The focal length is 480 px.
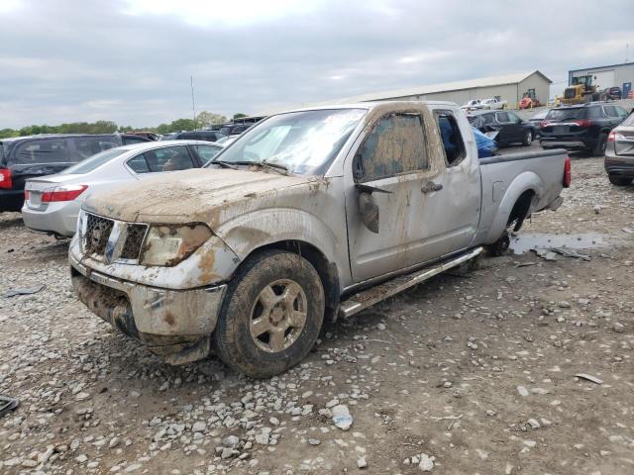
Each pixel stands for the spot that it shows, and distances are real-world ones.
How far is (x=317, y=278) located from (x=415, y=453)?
1259mm

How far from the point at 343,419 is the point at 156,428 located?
3.53 ft

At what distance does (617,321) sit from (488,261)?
1750mm

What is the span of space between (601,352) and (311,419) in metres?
2.18

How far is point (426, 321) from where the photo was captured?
4.06 metres

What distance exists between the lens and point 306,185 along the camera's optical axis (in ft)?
10.5

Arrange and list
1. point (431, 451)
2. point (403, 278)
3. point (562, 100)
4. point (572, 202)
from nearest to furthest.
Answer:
point (431, 451) < point (403, 278) < point (572, 202) < point (562, 100)

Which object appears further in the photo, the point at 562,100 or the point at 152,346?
the point at 562,100

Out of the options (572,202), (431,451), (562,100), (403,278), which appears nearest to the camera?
(431,451)

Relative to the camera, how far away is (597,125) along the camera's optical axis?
14250mm

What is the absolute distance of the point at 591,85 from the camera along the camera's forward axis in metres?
47.6

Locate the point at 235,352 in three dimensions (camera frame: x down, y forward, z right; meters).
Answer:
(0.70, 2.90, -0.49)

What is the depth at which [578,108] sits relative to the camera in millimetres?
14672

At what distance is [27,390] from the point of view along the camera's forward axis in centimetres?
324

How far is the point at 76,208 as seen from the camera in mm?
6211

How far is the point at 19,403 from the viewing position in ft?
10.1

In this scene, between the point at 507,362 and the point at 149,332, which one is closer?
the point at 149,332

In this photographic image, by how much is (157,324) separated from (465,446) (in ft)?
5.85

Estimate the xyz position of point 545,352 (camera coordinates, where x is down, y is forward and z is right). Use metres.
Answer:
(0.84, 3.48, 1.66)

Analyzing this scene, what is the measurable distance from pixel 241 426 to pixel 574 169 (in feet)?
40.8

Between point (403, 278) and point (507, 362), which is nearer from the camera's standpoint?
point (507, 362)

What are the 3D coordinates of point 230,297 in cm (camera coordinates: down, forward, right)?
(35, 284, -51)

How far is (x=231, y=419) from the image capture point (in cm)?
281
